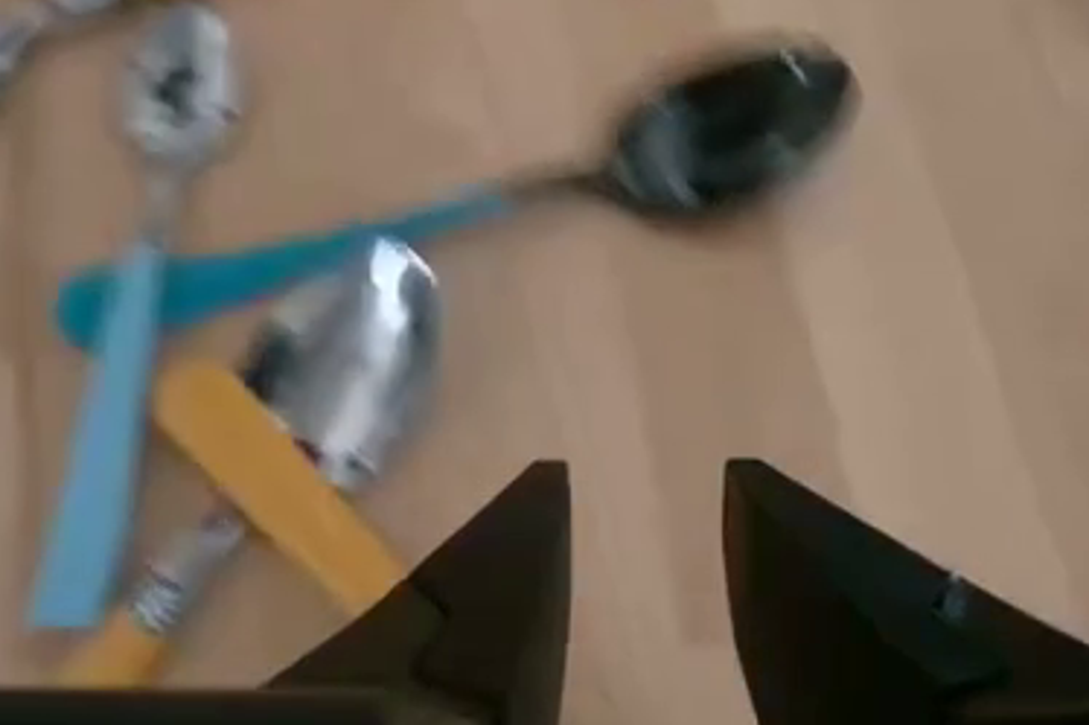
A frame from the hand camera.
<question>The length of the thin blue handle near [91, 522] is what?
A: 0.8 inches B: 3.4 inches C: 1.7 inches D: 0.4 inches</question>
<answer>B: 3.4 inches</answer>
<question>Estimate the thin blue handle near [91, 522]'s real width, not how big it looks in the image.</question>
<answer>0.6 inches</answer>
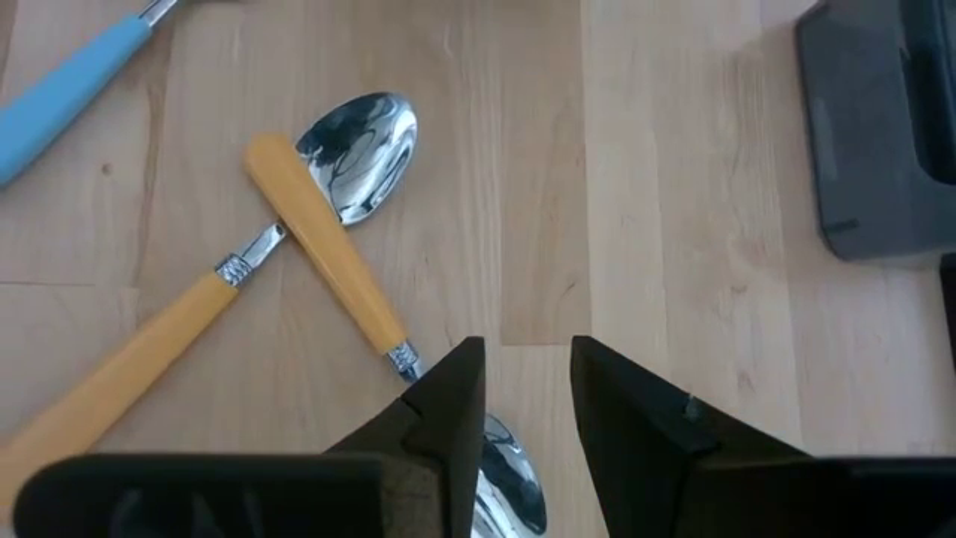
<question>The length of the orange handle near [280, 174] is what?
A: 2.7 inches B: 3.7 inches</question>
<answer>B: 3.7 inches</answer>
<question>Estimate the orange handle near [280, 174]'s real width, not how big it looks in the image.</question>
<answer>0.6 inches</answer>
